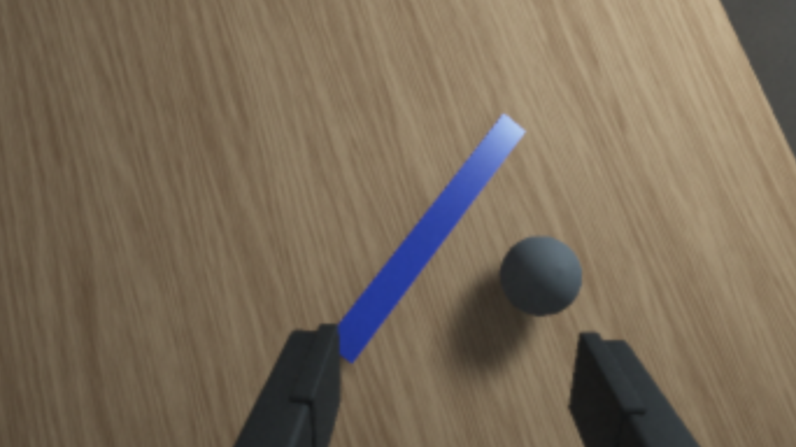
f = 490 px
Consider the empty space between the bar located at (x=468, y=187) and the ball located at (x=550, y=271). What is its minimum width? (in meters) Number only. 0.032
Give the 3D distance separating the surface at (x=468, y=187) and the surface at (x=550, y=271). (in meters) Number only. 0.071
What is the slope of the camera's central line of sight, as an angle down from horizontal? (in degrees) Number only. 70
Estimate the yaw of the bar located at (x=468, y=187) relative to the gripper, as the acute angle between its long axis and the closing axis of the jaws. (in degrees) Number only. 55
